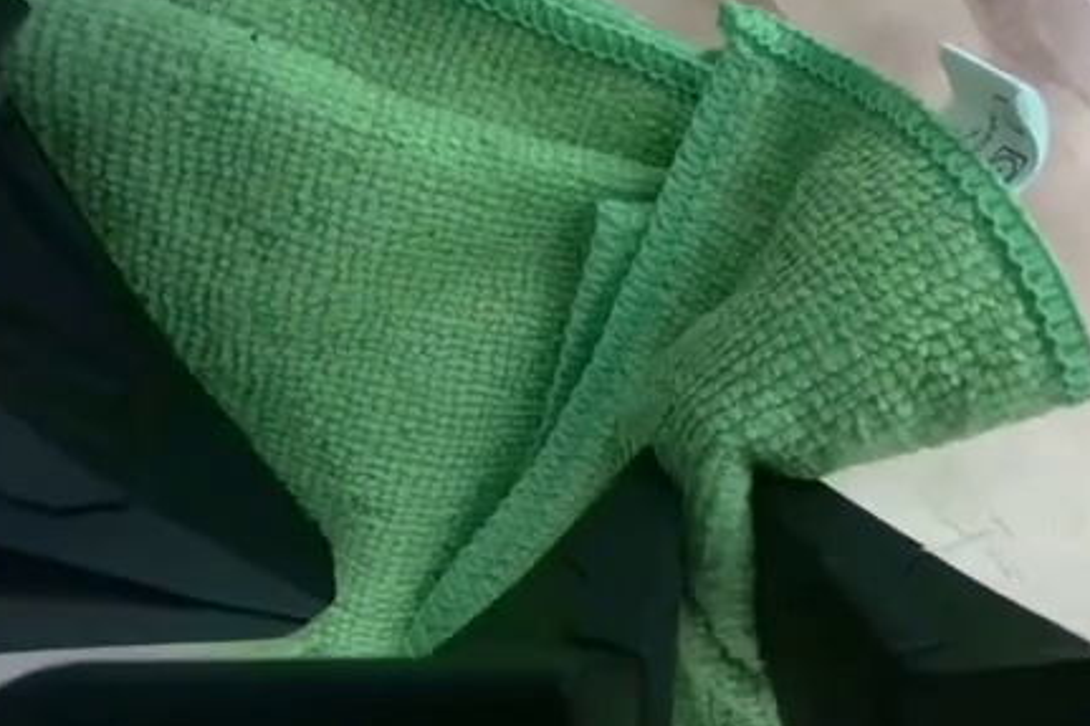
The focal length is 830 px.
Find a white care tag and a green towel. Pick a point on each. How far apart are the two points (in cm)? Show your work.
White care tag: pixel (995, 115), depth ~ 12.5 cm
Green towel: pixel (522, 244), depth ~ 11.0 cm
Difference in the image plane ~ 7.3 cm
Depth difference = 12.5 - 11.0 = 1.5 cm
Total distance = sqrt(difference in the image plane**2 + depth difference**2) = sqrt(7.3**2 + 1.5**2) = 7.5 cm
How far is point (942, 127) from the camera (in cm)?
8.9
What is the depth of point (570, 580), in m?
0.069
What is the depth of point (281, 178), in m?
0.103
